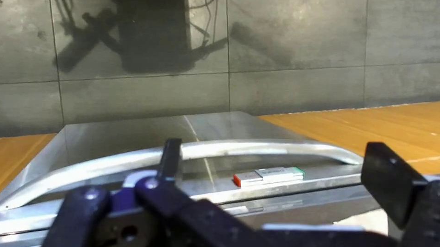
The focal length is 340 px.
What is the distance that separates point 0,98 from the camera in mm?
1087

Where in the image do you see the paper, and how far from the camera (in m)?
[373,220], 0.482 m

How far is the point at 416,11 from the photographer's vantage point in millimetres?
1519

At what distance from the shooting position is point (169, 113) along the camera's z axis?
1.260m

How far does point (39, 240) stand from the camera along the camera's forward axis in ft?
1.251

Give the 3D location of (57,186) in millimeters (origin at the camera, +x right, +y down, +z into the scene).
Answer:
(-220, 86, 452)

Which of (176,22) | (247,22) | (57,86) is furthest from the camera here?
(247,22)

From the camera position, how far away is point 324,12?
139.0 cm

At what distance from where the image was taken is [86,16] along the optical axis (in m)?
1.113

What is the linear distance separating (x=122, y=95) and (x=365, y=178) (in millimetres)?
1124

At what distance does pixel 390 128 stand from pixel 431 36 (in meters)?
0.780

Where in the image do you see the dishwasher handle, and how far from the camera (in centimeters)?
(239, 149), 50.9 centimeters

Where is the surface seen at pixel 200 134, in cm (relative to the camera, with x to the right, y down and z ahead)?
(-5.2, 2.9, 88.2)

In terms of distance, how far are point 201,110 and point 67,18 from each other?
1.847ft

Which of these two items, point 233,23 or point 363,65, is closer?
point 233,23

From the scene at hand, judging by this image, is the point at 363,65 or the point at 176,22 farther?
the point at 363,65

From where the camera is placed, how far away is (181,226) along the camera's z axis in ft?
0.297

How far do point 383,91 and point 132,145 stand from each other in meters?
1.232

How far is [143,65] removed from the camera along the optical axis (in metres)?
1.200
